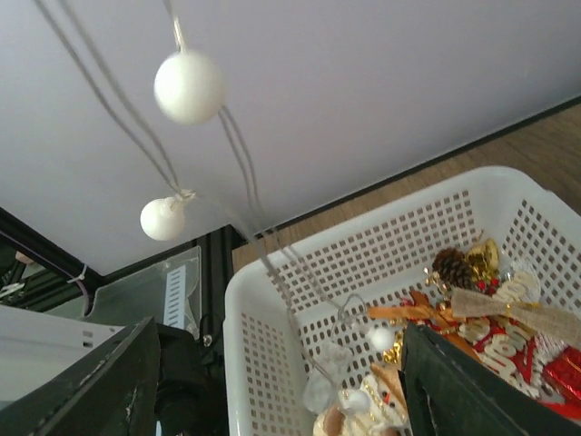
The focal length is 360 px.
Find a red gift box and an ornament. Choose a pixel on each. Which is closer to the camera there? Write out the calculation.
Red gift box: at (561, 372), depth: about 29.9 cm
Ornament: at (455, 272), depth: about 39.3 cm
Compare the depths: 29.9 < 39.3
Closer to the camera: red gift box
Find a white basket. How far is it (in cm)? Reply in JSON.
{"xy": [374, 254], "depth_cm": 42.4}
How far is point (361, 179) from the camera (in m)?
0.63
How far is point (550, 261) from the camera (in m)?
0.34
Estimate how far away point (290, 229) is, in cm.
58.4
